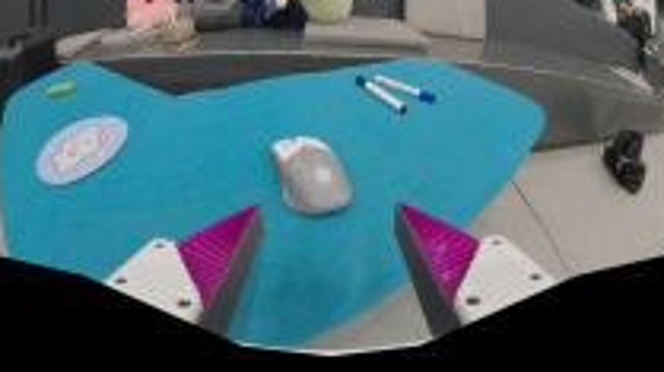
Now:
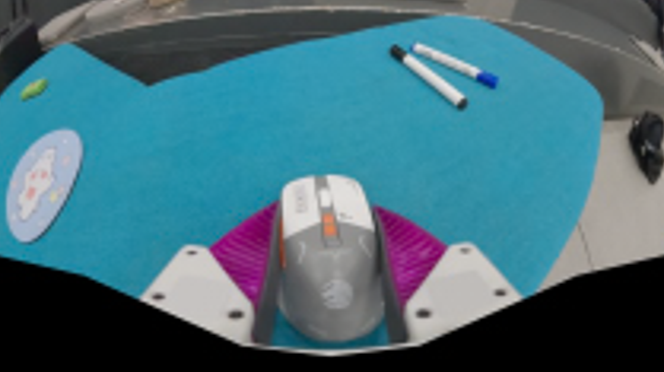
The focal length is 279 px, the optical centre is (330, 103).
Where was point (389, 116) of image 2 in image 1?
[349, 115]
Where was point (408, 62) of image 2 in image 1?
[367, 86]
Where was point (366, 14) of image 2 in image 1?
[343, 58]
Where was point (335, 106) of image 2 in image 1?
[313, 109]
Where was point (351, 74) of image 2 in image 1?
[326, 93]
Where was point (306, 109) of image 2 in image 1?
[294, 110]
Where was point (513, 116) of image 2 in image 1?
[444, 118]
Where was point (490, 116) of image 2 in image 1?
[425, 117]
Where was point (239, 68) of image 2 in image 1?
[247, 88]
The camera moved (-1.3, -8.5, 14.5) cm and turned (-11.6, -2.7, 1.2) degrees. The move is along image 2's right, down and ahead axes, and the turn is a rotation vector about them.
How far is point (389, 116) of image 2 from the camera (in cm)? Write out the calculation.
In image 1: (349, 115)
Lens distortion: small
Without the rotation = (349, 115) rotated by (11.6, 2.7, -1.2) degrees = (362, 57)
Parallax in y = 57 - 116 = -59 px
Pixels from centre = 57 - 103 = -46 px
Depth = (focal length * move down - pixels from centre * move ahead) / parallax = (279 * (-8.5) - (-46) * 14.5) / (-59) = (-2371.5 - (-667)) / (-59) = -1704.5 / (-59) = 28.9 cm
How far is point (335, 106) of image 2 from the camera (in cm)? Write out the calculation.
In image 1: (313, 109)
Lens distortion: small
Without the rotation = (313, 109) rotated by (11.6, 2.7, -1.2) degrees = (326, 52)
Parallax in y = 52 - 106 = -54 px
Pixels from centre = 52 - 103 = -51 px
Depth = (focal length * move down - pixels from centre * move ahead) / parallax = (279 * (-8.5) - (-51) * 14.5) / (-54) = (-2371.5 - (-739.5)) / (-54) = -1632 / (-54) = 30.2 cm
